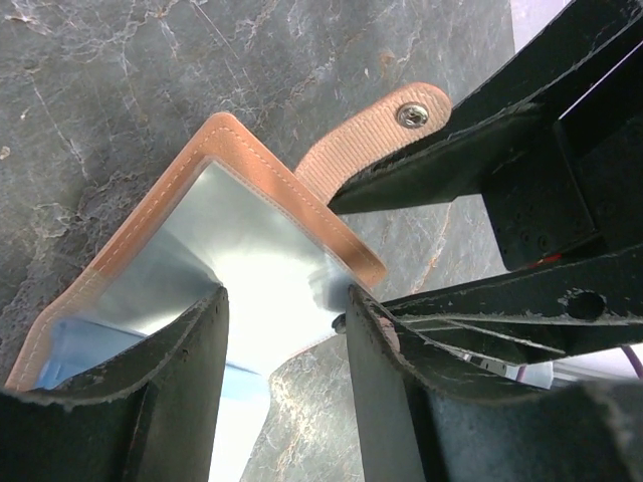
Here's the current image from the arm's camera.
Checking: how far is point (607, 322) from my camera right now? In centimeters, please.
Somewhere near 11.9 centimeters.

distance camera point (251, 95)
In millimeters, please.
Around 181 millimeters.

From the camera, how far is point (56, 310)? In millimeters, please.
Roughly 120 millimeters from the viewpoint.

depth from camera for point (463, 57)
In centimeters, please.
Close to 35.2 centimeters.

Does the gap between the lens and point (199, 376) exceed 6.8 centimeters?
yes

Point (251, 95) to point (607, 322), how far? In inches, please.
5.8 inches

